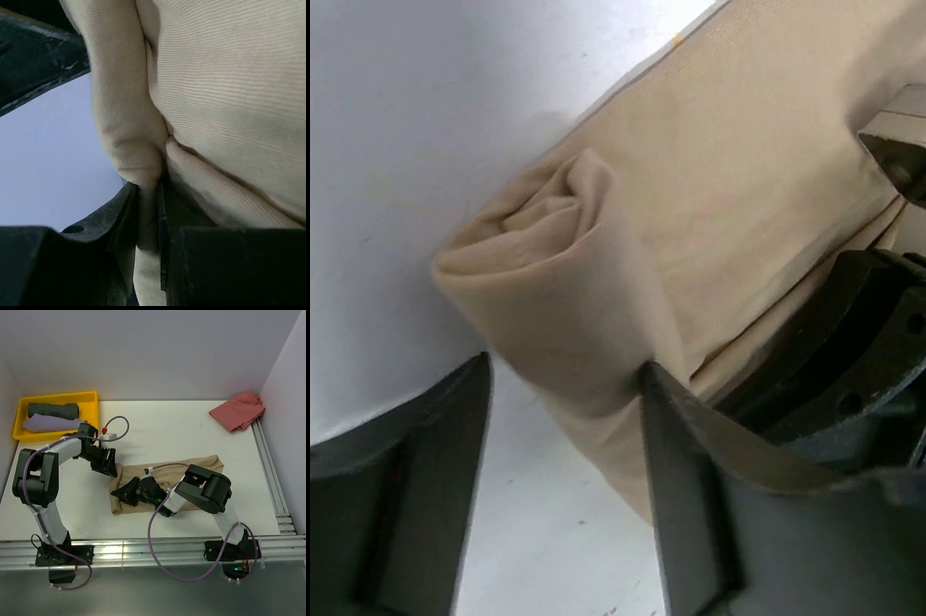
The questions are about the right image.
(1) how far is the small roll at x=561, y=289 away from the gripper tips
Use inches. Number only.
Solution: 1.3
